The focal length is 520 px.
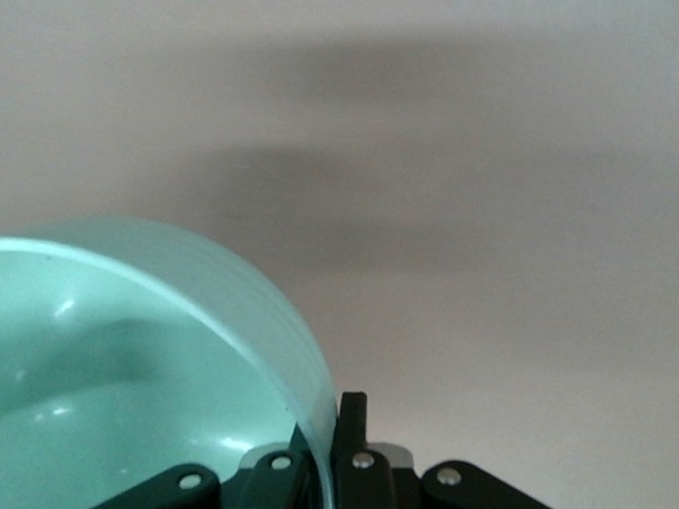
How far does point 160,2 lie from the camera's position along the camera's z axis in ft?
0.87

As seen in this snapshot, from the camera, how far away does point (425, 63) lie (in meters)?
0.25

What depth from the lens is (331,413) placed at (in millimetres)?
138

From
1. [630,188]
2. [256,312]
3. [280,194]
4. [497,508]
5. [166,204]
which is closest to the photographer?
[497,508]

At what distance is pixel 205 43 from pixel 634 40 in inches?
8.23

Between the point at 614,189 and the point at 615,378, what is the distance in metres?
0.12

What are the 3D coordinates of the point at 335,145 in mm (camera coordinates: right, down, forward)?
(-2, -59, 278)

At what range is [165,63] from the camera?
28.0 cm

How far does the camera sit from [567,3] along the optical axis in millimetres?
220

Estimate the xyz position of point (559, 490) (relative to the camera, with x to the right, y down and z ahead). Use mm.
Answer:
(151, 162, 352)

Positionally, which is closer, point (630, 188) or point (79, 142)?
point (630, 188)

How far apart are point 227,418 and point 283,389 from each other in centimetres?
9.0

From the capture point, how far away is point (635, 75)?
22.7 cm

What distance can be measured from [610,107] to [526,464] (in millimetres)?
240

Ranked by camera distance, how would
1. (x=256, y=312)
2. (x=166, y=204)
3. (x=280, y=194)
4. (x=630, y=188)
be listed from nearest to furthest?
(x=256, y=312) → (x=630, y=188) → (x=280, y=194) → (x=166, y=204)

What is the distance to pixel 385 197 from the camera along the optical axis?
284 mm

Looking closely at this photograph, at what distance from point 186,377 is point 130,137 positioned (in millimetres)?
171

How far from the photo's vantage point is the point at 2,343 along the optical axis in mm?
166

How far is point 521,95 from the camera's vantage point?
0.24 metres

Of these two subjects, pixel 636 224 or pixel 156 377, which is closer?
pixel 156 377

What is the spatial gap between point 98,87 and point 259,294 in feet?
0.75

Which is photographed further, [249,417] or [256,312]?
[249,417]

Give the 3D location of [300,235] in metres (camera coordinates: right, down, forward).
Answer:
(-0.023, -0.012, 0.308)
